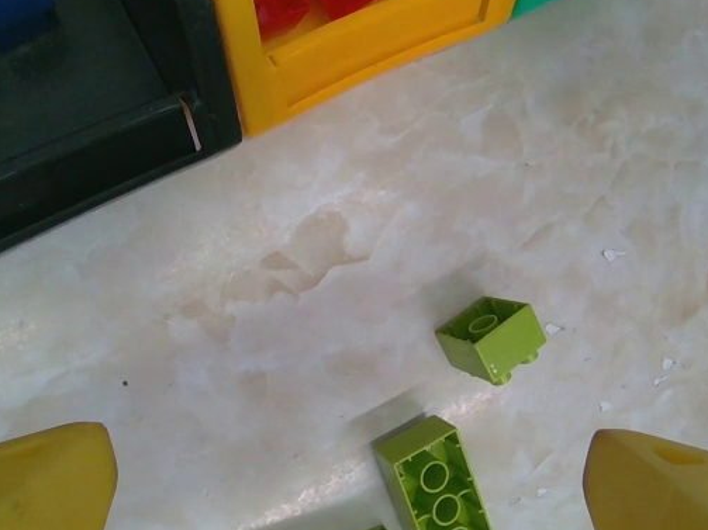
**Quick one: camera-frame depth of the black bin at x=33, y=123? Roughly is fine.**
About 0.19 m.

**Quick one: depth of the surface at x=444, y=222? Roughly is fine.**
About 0.25 m.

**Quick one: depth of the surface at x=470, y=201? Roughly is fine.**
About 0.25 m.

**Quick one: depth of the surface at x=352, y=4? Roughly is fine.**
About 0.20 m.

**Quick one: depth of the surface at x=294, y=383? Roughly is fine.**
About 0.23 m.

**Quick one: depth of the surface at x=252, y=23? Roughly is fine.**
About 0.15 m.

